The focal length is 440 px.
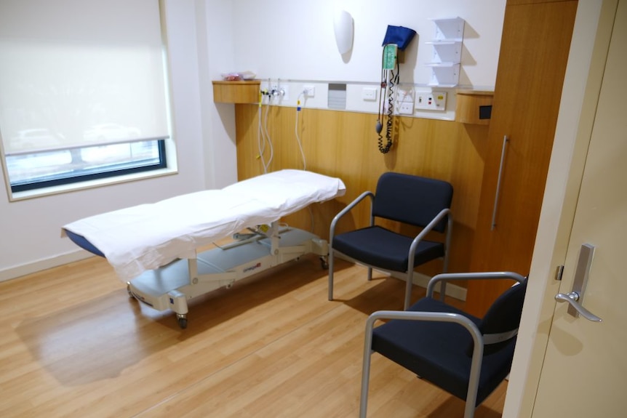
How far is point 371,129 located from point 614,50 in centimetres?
219

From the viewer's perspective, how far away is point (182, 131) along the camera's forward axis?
4.08 metres

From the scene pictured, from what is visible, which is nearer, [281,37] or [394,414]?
[394,414]

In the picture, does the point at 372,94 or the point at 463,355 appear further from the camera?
the point at 372,94

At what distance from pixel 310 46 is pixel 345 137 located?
79 centimetres

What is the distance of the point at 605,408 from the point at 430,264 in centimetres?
192

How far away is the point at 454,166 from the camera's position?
2.89m

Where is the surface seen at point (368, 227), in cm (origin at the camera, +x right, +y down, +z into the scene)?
(39, 13, 308)

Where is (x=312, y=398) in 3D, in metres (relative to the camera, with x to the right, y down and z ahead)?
(-0.01, 0.92, 2.13)

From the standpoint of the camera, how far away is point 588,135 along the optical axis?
46.9 inches

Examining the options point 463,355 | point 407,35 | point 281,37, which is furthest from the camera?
point 281,37

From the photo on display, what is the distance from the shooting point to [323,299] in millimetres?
3043

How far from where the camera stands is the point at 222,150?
169 inches

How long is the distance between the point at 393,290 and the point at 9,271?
2810 mm

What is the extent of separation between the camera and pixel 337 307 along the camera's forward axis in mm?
2934

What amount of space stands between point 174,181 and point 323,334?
226 cm

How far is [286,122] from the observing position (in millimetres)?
3846

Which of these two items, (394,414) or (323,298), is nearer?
(394,414)

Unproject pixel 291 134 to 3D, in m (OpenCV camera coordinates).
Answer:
(-0.19, -0.65, 3.84)

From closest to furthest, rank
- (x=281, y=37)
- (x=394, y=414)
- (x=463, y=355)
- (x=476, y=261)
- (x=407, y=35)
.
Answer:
(x=463, y=355)
(x=394, y=414)
(x=476, y=261)
(x=407, y=35)
(x=281, y=37)

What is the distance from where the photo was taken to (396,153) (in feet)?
10.4

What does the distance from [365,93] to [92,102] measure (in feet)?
7.03

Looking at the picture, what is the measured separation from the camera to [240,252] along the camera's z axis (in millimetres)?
3193
